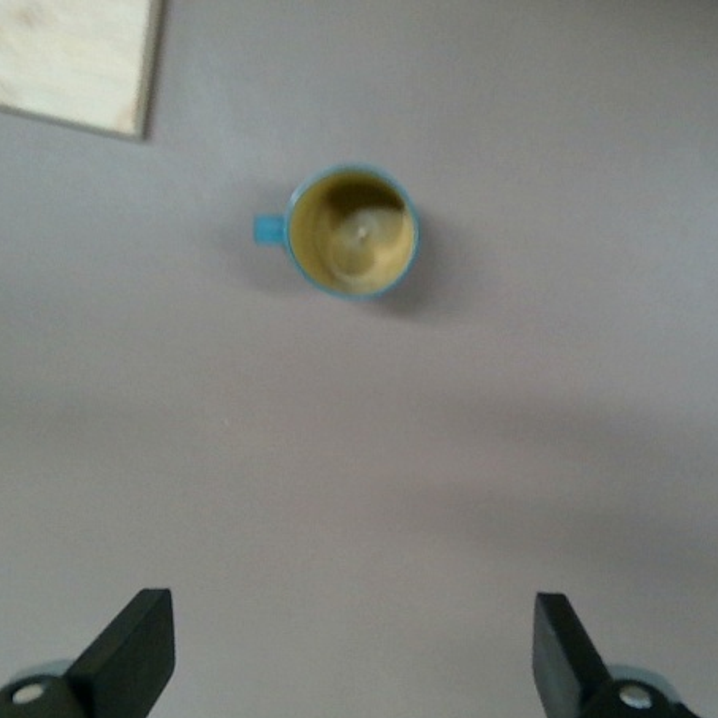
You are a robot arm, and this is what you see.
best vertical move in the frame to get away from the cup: down
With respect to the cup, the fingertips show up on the right side of the frame.
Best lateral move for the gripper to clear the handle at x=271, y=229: right.
